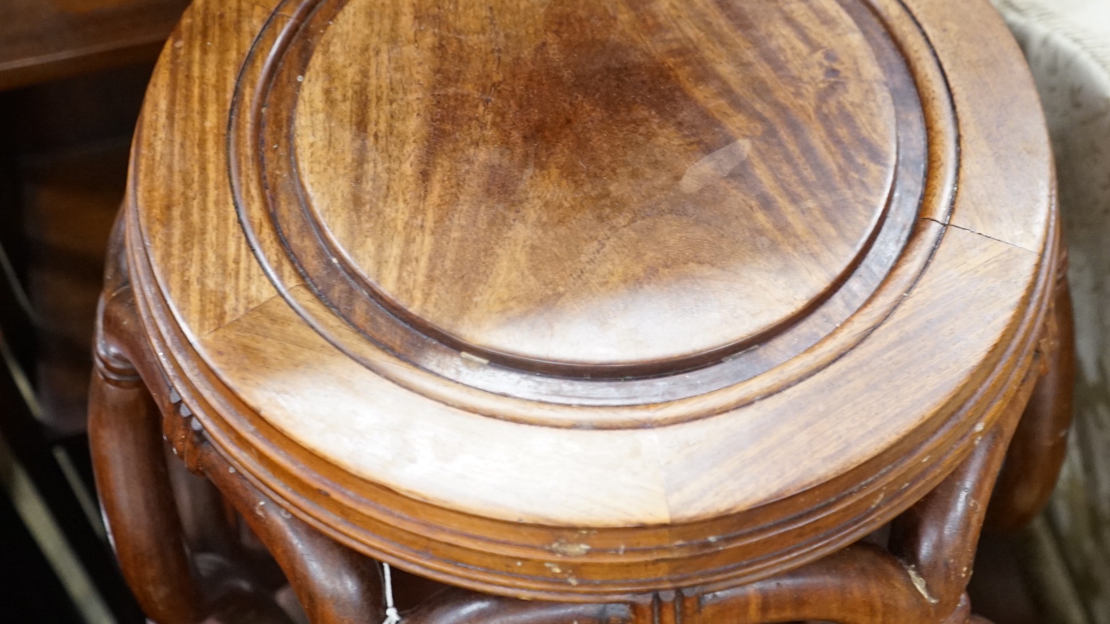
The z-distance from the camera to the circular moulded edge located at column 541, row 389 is 27 in.
